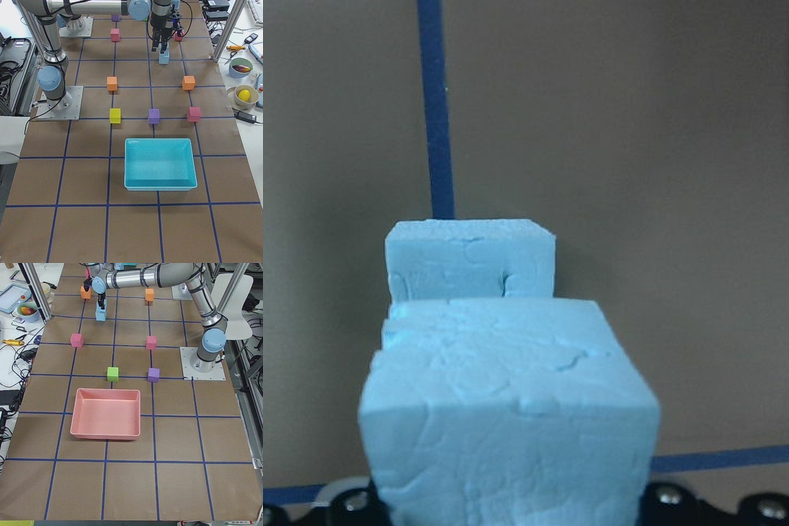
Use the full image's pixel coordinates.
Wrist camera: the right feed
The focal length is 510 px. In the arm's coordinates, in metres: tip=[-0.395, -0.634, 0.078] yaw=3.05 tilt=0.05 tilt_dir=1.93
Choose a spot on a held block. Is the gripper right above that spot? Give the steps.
Held block: pixel (510, 422)
Where the gripper would land: (478, 358)
Gap right in the picture ≈ -0.001 m
Gap up in the picture ≈ 0.034 m, after correcting for the viewing angle (in raw pixels, the point is below the landing spot)
Picture right, in the arm's axes = (cos(yaw), sin(yaw)) = (cos(3.05), sin(3.05)) = (-0.996, 0.091)
Picture up, in the arm's axes = (-sin(yaw), cos(yaw)) = (-0.091, -0.996)
Move = gap right × picture right + gap up × picture up = -0.001 × (-0.996, 0.091) + 0.034 × (-0.091, -0.996) = (-0.002, -0.034) m
Goal = tip + move = (-0.395, -0.634) + (-0.002, -0.034) = (-0.397, -0.668) m
Length of the move = √((-0.002)² + (-0.034)²) = 0.034 m
Lined up (within 0.02 m)? 0.034 ≥ 0.02, so no
